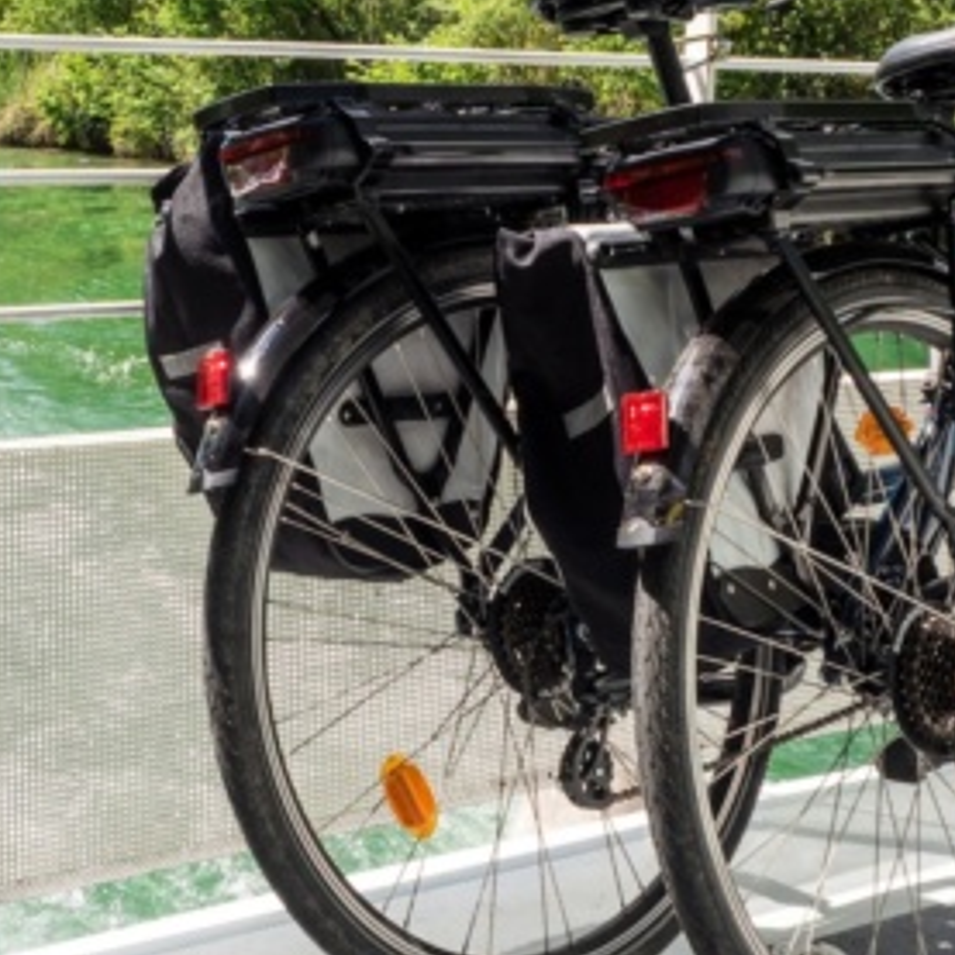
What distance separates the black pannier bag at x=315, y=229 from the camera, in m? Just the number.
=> 2.25
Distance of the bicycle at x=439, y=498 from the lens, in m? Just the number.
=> 2.34
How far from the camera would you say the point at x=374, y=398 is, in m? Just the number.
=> 2.31
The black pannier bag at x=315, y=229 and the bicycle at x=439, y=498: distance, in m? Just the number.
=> 0.29
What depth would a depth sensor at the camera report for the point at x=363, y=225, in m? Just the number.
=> 2.25
